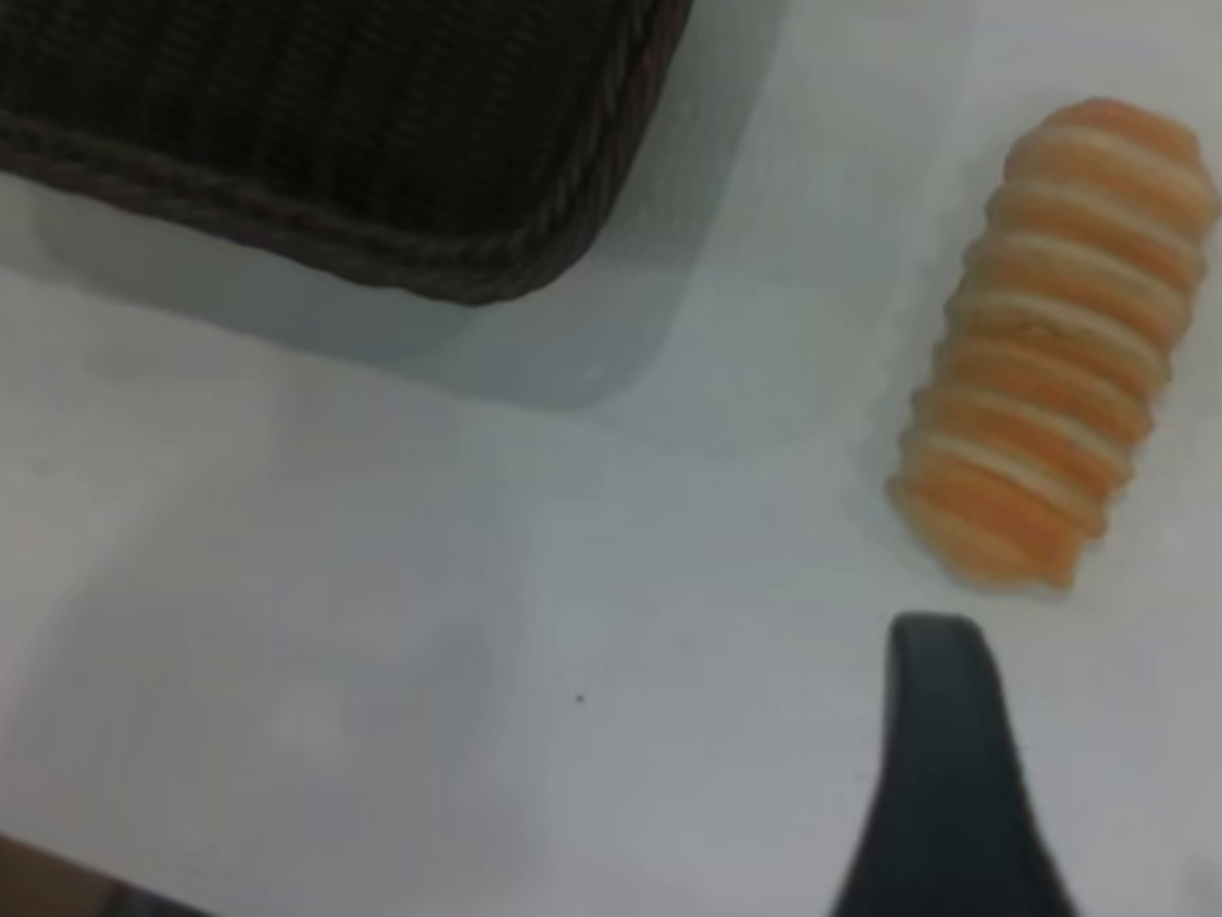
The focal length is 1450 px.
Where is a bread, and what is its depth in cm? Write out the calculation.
Pixel: (1058, 337)
Edge pixels: (969, 579), (1145, 110)
Size in pixels = sqrt((1145 - 969)**2 + (579 - 110)**2) = 501 px
Real size ~ 14.8 cm
Depth = focal length * real size / size in pixels = 1450 * 14.8 / 501 = 42.8 cm
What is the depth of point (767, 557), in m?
0.427
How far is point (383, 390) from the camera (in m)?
0.463
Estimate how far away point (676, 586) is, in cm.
42.7
